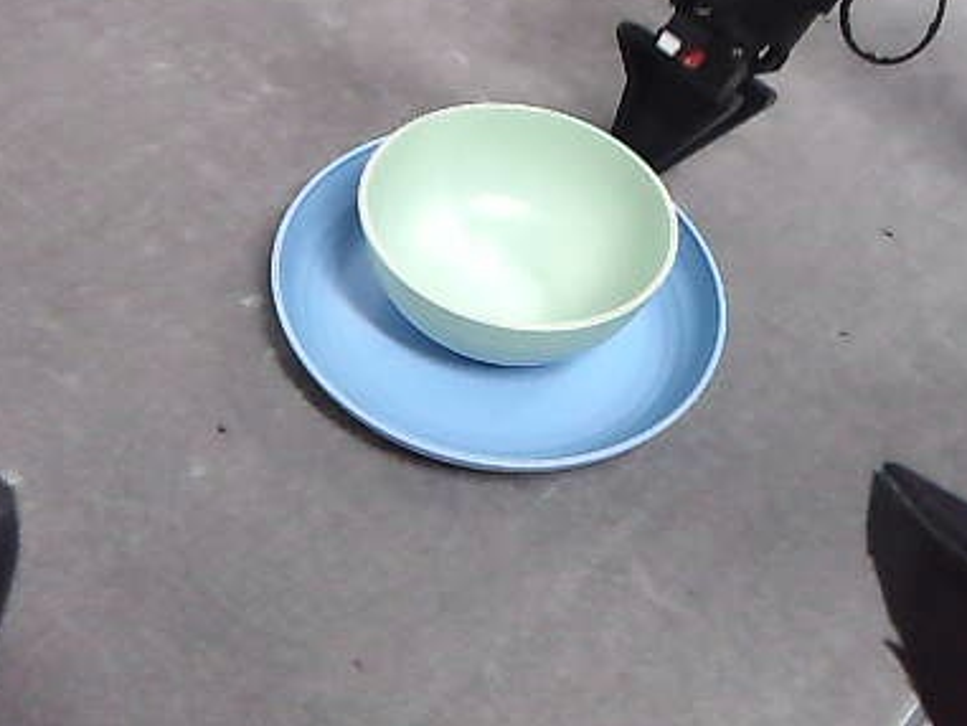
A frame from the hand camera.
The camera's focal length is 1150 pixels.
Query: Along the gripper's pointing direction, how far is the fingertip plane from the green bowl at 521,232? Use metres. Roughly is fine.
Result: 0.40 m
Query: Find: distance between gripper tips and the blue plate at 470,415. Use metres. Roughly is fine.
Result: 0.35 m
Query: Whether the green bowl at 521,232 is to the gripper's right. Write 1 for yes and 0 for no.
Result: 1
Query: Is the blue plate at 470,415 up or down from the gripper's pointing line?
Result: down
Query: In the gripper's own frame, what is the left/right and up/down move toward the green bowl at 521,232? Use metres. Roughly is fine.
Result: right 0.03 m / down 0.12 m
